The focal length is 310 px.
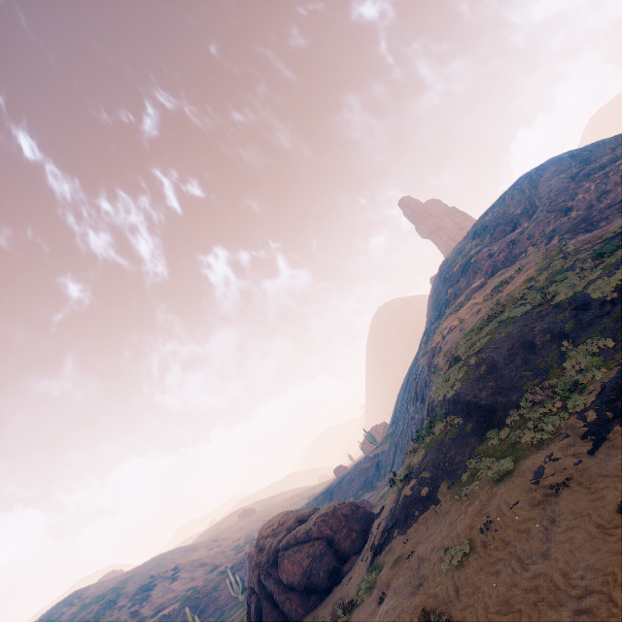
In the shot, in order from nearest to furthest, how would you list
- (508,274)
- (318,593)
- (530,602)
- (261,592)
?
(530,602), (318,593), (261,592), (508,274)

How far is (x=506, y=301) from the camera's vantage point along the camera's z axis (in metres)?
22.4

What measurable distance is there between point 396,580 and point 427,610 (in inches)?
146

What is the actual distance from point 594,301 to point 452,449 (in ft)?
32.2

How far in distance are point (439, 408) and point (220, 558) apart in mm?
66802

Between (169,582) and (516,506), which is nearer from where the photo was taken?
(516,506)

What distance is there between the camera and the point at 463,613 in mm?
7574

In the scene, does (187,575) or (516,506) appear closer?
(516,506)

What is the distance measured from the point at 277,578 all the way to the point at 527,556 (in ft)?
53.7

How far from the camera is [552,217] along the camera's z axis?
121 ft

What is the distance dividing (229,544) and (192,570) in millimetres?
9968

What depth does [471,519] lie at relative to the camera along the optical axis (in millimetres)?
10203

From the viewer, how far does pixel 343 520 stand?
1822 centimetres

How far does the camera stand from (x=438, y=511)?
12891 millimetres

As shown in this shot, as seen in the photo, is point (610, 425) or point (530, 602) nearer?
point (530, 602)

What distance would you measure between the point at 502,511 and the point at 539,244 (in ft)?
111

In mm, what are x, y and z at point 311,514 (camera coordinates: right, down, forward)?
(33, 14014, 21406)

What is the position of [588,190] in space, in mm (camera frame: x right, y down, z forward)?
(30976, -13508, 34719)

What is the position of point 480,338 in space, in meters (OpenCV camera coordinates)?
(10.80, 1.76, 19.80)

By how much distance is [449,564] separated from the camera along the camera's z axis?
9438 millimetres

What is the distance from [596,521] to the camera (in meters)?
7.05

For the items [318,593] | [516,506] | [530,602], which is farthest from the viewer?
[318,593]

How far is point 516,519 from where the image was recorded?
886cm
